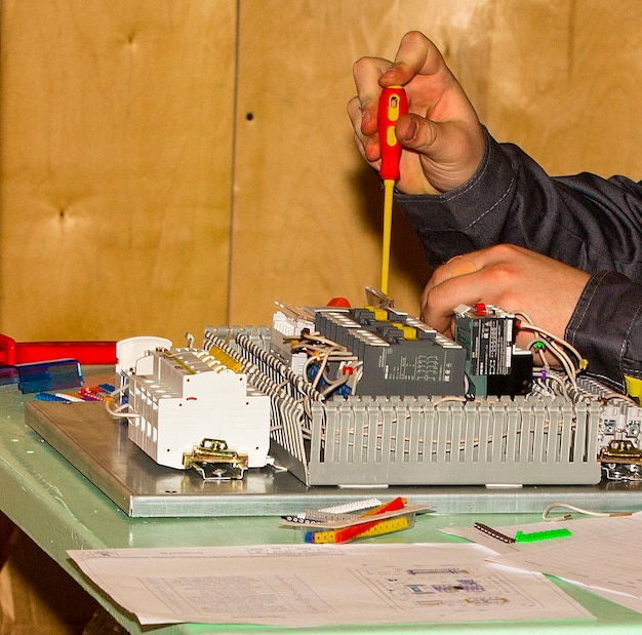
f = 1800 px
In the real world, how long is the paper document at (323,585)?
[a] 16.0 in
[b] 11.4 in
[b] 11.4 in

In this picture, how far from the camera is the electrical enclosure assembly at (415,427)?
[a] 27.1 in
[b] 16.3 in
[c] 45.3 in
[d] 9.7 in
[c] 45.3 in

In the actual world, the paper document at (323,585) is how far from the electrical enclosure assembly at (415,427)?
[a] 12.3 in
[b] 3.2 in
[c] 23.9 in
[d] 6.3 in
[d] 6.3 in

